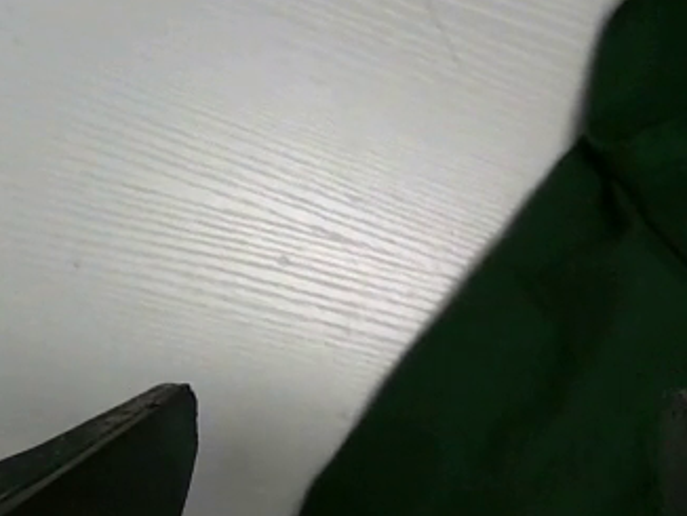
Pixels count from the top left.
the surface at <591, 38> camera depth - 330 millimeters
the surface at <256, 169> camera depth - 309 millimeters
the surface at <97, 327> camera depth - 298 millimeters
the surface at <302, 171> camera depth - 311 millimeters
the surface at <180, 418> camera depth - 147 millimeters
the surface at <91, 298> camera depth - 298 millimeters
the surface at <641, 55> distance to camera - 325 millimeters
